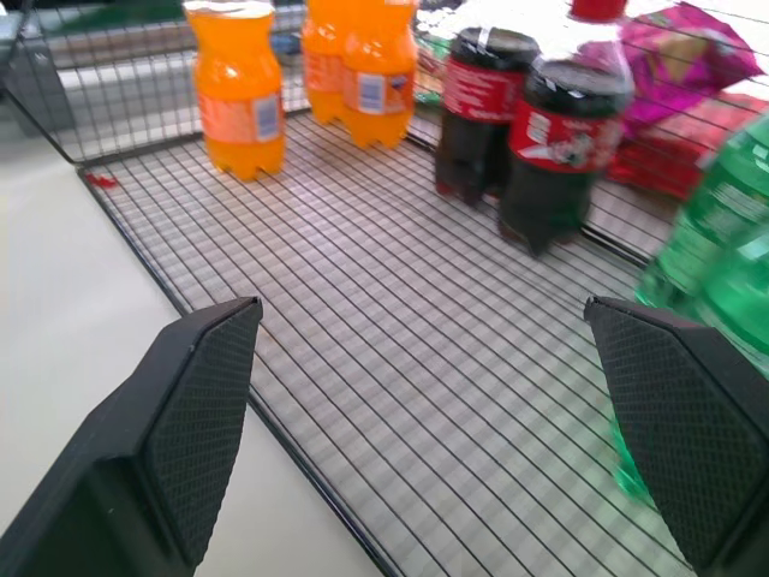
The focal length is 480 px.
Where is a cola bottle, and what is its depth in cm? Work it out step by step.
Location: (578, 93)
Endpoints: (517, 109), (620, 138)
Size in the image = sqrt((620 - 517)**2 + (138 - 109)**2) = 107 px
Actual size ~ 6.1 cm
Distance from the camera = focal length * actual size / size in the image = 480 * 6.1 / 107 = 27.4 cm
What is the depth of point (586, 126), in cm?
25.8
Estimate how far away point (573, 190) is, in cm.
28.8
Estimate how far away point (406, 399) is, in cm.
23.5
